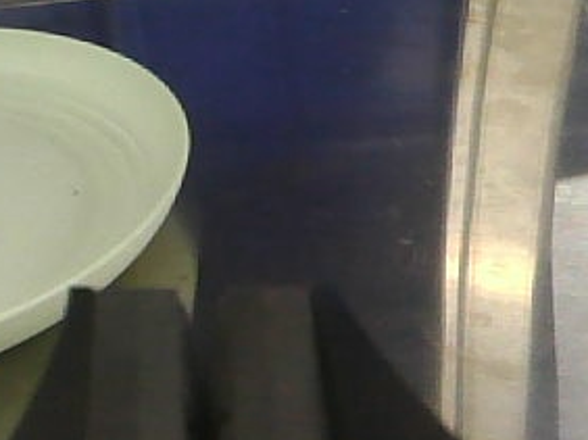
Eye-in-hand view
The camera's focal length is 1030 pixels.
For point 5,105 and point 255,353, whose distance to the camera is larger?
Point 5,105.
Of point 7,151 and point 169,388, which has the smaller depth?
Point 169,388.
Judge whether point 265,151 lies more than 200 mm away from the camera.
Yes.
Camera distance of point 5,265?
346 mm.
